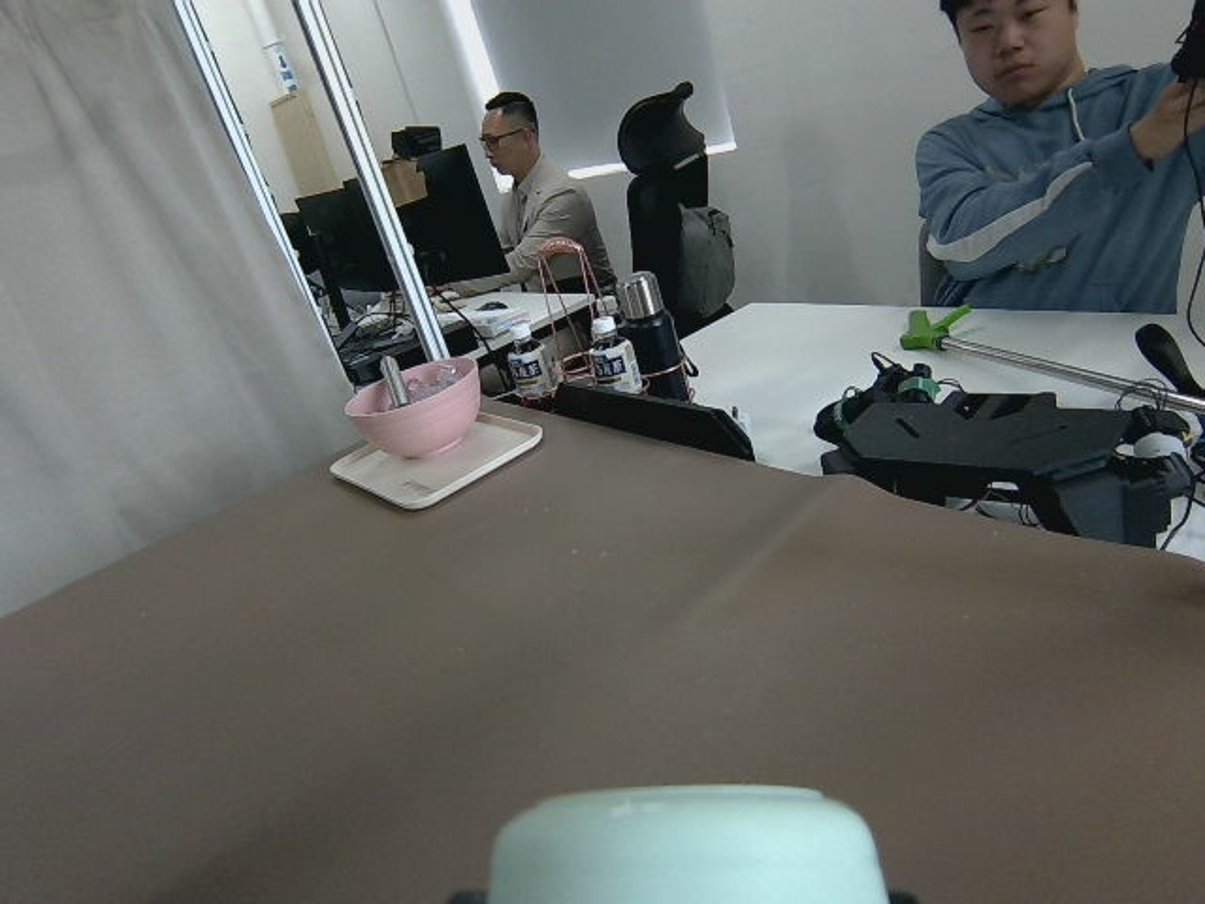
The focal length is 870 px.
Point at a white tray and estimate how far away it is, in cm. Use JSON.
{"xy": [407, 481], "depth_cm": 119.6}
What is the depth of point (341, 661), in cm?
82.0
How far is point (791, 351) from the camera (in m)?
1.53
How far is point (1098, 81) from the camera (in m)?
1.42
